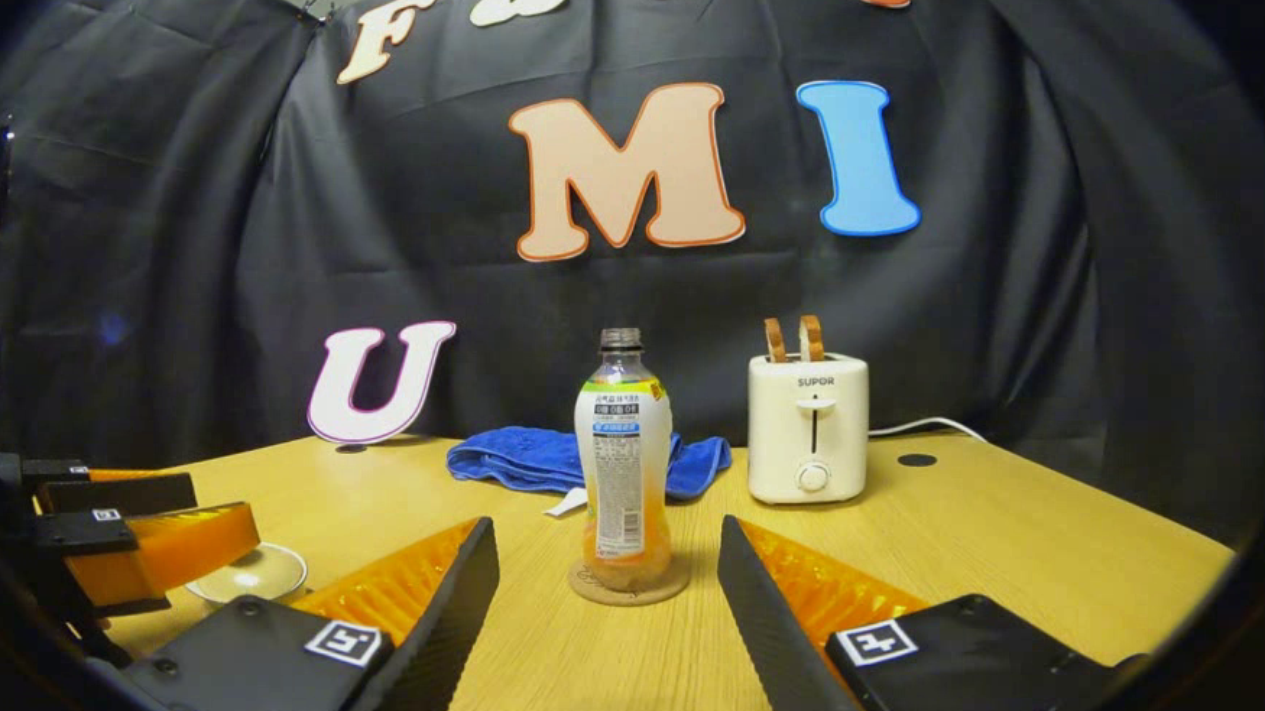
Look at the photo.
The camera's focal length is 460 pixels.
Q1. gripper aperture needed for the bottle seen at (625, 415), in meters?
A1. Roughly 0.059 meters

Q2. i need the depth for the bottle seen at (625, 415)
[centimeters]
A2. Roughly 28.8 centimeters

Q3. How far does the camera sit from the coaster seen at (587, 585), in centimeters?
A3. Roughly 31.2 centimeters

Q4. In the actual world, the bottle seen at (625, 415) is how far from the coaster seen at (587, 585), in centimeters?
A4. Roughly 17.1 centimeters

